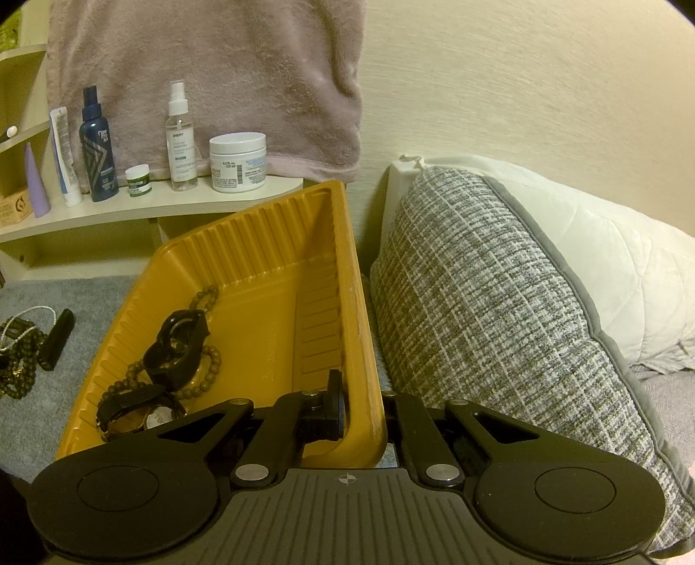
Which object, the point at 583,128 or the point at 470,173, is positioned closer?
the point at 470,173

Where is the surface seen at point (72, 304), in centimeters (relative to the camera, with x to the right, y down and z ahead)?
(-33.8, 0.4, 29.6)

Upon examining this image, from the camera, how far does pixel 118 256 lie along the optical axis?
39.0 cm

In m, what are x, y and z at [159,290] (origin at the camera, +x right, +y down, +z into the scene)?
(-0.181, -0.010, 0.280)

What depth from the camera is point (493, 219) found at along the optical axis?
0.222 meters

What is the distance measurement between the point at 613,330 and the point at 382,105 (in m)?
0.447

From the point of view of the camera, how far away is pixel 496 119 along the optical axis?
380 mm

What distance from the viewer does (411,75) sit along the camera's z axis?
34.0 centimetres

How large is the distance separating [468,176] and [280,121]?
0.218m

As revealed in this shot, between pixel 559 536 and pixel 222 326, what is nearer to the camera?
pixel 559 536

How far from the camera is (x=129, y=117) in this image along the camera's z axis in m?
0.286

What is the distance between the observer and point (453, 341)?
0.209 meters

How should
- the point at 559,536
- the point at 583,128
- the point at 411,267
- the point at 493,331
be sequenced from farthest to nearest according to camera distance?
the point at 583,128, the point at 411,267, the point at 493,331, the point at 559,536

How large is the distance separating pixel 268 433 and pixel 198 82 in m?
0.378

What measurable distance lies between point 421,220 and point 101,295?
0.369 m

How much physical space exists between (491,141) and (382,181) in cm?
17.9

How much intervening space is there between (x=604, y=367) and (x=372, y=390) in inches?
6.03

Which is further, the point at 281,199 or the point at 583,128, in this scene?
the point at 583,128

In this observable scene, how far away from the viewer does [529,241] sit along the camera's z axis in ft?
0.682

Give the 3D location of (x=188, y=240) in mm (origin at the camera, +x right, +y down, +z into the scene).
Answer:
(-163, -62, 305)

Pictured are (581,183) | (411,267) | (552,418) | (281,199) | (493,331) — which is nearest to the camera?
(552,418)

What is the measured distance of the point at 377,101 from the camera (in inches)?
14.18

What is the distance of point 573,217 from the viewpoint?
30.7 cm
